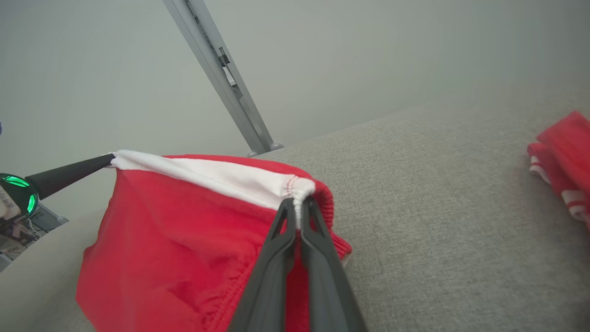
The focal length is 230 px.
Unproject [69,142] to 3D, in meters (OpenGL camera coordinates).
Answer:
(-0.722, 0.130, -0.707)

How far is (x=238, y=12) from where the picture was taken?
474 mm

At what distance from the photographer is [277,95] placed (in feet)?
1.891

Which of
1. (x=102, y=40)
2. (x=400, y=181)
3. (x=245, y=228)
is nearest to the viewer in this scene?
(x=245, y=228)

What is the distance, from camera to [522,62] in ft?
1.517

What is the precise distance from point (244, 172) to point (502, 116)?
0.249 m

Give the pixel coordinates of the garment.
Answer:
[175,231]

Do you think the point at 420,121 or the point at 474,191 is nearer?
the point at 474,191

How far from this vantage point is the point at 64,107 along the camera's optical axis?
0.632 meters

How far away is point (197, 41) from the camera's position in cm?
51.2

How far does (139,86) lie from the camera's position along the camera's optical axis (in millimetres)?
583

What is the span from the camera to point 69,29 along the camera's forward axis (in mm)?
504

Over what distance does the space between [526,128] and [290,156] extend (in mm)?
243

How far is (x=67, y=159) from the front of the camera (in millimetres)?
746

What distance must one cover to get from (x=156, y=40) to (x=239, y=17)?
206 mm

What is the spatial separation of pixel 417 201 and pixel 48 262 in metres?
0.530

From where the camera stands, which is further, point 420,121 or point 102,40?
point 102,40

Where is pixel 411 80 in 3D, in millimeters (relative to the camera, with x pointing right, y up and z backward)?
(270, 236, -517)
